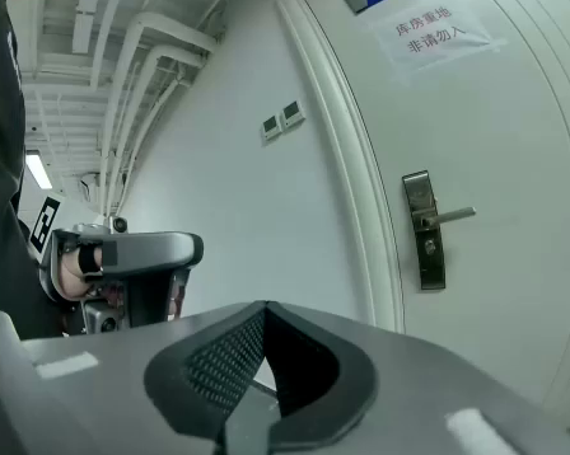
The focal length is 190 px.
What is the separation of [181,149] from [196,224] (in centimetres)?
58.6

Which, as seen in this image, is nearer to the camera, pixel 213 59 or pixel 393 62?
pixel 393 62

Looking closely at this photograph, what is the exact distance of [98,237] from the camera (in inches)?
4.39

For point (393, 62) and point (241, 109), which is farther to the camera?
point (241, 109)

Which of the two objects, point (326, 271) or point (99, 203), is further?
point (99, 203)

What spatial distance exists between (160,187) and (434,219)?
77.91 inches

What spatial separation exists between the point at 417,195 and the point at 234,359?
569 mm

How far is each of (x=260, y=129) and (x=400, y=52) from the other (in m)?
0.598

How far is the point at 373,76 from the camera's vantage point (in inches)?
18.25

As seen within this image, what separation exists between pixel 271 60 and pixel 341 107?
0.436 metres

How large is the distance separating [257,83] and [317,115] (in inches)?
14.72

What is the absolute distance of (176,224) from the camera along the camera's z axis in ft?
4.790

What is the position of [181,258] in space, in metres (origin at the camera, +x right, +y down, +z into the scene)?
(-0.076, 0.024, 0.130)

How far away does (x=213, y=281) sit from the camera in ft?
3.936

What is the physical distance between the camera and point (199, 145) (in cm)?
108.7

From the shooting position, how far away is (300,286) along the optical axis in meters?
0.775

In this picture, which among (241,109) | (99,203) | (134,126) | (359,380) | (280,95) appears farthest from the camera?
(99,203)

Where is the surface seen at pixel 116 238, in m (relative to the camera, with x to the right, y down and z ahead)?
(-0.126, 0.011, 0.116)

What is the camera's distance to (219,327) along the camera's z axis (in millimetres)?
77

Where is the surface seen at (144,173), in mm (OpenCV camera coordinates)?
(-1708, -632, 1947)

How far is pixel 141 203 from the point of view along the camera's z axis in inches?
84.76

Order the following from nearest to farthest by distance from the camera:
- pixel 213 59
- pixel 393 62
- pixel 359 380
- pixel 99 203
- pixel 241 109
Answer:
pixel 359 380
pixel 393 62
pixel 241 109
pixel 213 59
pixel 99 203

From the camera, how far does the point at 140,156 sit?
2013mm
